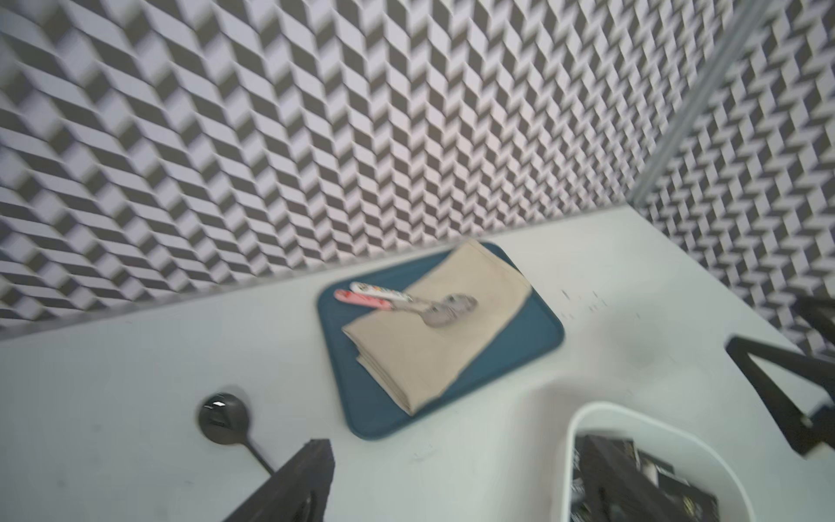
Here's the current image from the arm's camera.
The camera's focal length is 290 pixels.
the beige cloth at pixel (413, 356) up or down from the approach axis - Down.
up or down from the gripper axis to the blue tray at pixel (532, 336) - Down.
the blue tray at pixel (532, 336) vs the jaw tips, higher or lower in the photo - Higher.
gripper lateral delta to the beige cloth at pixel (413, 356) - 27 mm left.
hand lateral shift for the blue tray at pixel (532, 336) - 132 mm right.
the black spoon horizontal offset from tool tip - 220 mm left.
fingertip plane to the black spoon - 142 mm.
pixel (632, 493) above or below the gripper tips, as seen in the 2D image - Below.
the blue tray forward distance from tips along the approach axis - 263 mm.
